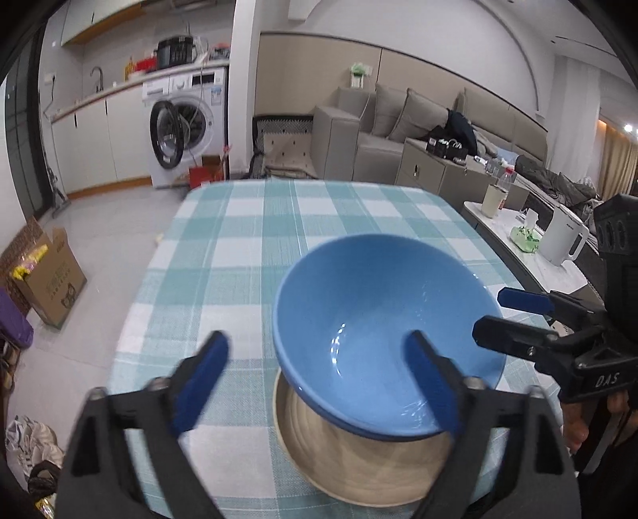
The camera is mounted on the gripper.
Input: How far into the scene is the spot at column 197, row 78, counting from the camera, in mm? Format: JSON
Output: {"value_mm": 1066}
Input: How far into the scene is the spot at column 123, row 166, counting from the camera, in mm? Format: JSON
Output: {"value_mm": 1402}
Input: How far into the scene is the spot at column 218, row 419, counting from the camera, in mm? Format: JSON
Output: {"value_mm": 185}
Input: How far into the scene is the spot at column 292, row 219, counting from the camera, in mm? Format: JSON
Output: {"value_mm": 459}
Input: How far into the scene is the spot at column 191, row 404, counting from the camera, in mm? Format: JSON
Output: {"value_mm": 66}
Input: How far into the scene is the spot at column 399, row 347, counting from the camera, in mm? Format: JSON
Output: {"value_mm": 204}
